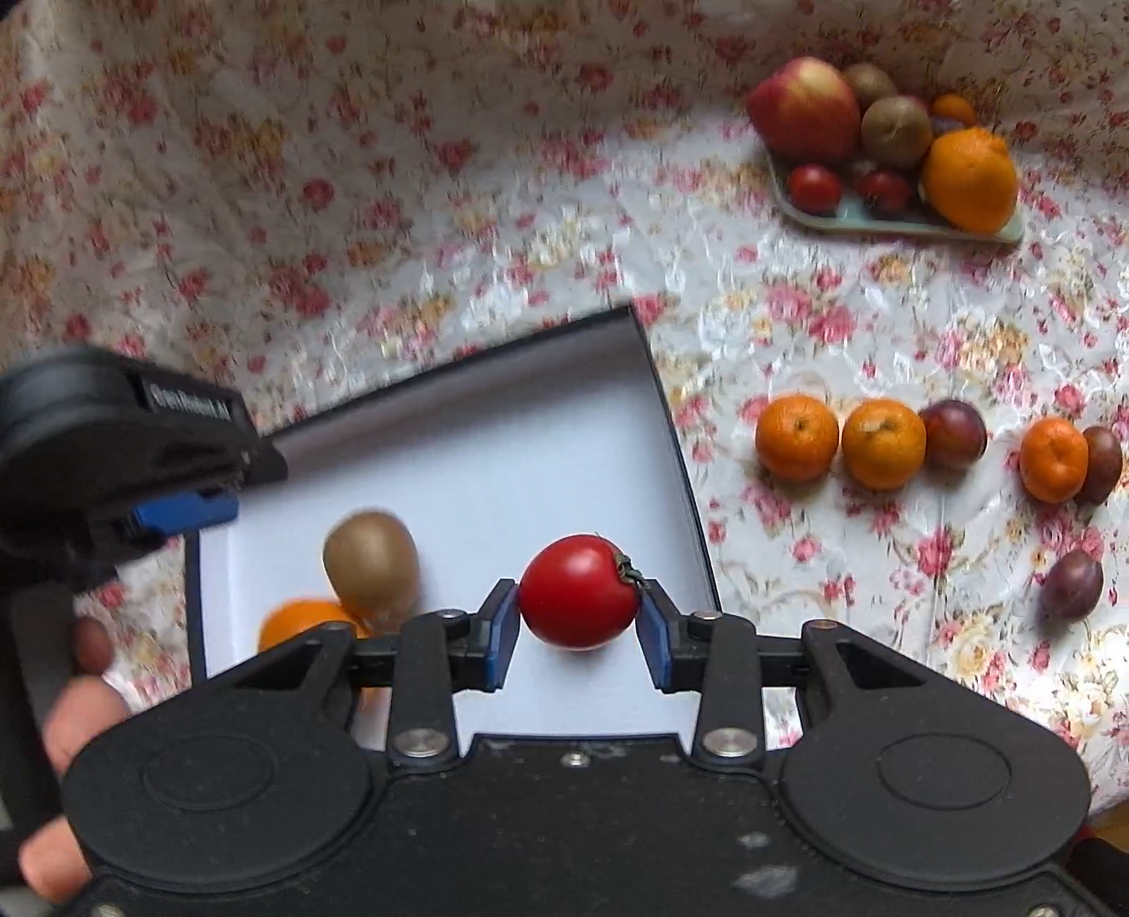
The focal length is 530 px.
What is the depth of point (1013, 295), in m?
0.226
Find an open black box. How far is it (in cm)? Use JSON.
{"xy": [494, 452], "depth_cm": 27.7}
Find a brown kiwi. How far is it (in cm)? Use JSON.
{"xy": [372, 561], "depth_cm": 23.3}
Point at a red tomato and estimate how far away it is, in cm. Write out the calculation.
Pixel: (579, 591)
Edge pixels: (552, 542), (598, 646)
Size in pixels = sqrt((598 - 552)**2 + (646 - 542)**2) = 114 px
Actual size ~ 2.9 cm
Depth = focal length * actual size / size in pixels = 530 * 2.9 / 114 = 13.5 cm
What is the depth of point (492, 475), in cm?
27.4
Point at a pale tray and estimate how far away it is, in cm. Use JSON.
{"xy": [890, 223], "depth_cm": 25.9}
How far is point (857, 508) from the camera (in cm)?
22.3
